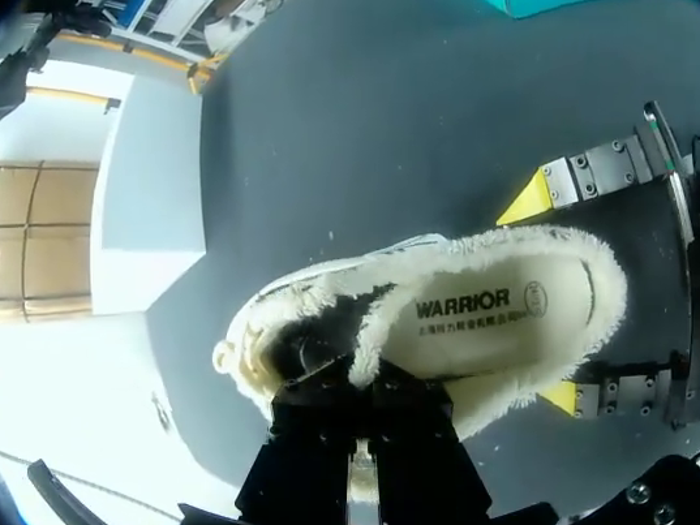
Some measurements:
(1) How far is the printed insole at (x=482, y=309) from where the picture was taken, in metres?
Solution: 0.123 metres
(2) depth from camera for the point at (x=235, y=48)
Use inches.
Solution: 12.2 inches
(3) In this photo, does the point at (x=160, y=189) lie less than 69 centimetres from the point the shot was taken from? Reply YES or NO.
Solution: YES
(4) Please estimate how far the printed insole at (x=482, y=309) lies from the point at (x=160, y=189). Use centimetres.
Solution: 35.9 centimetres
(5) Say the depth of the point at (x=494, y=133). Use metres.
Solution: 0.139 metres
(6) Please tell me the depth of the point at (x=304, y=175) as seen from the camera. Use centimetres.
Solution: 22.0 centimetres
